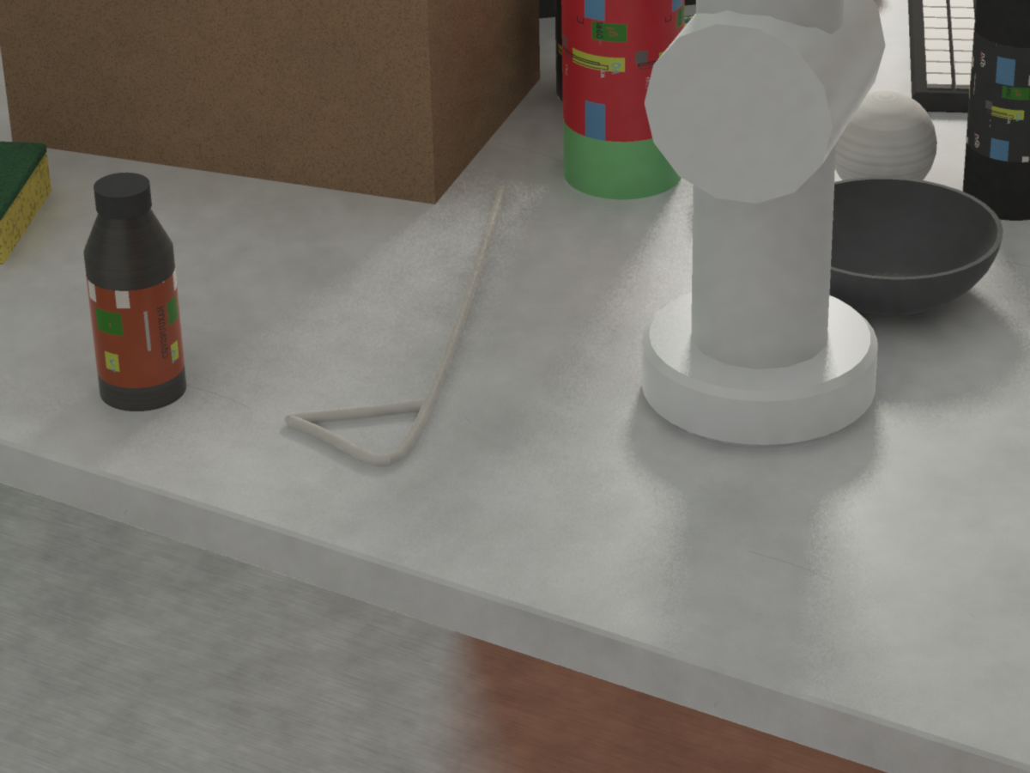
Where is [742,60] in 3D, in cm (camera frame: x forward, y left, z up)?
(134.6, -11.3, 16.2)

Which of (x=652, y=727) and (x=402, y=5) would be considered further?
(x=652, y=727)

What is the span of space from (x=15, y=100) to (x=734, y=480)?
61.4cm

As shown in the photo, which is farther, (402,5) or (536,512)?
(402,5)

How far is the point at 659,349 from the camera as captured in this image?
1.472m

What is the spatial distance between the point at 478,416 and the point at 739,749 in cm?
116.4

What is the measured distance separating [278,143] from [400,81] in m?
0.102

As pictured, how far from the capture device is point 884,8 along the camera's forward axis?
195.9cm

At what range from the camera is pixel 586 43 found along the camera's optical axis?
1.659 meters

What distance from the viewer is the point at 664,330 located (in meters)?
1.490

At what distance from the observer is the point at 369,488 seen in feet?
4.668

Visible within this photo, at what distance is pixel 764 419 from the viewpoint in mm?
1436

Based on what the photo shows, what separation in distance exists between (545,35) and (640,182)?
0.265 meters

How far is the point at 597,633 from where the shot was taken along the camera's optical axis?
4.300 ft

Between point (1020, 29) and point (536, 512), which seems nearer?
point (536, 512)

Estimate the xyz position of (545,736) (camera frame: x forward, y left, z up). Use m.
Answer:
(2.598, -0.029, -0.335)

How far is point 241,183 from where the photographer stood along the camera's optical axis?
1.735 meters
